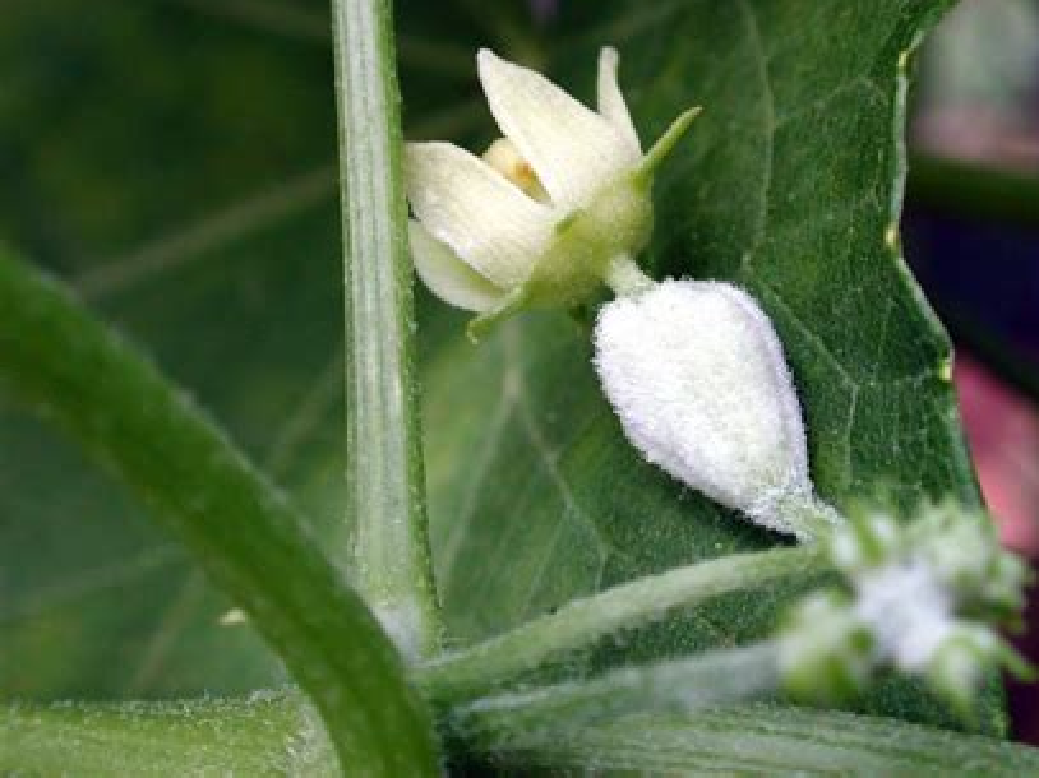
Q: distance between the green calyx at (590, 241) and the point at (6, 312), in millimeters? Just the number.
31

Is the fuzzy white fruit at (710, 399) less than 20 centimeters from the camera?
yes

